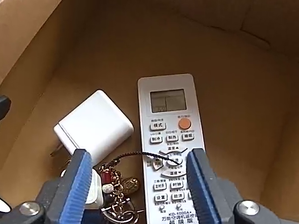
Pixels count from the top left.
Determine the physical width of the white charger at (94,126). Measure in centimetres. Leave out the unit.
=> 5.0
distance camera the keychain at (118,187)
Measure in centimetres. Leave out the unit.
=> 20.0
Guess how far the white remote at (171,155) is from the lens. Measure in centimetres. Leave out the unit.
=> 19.7
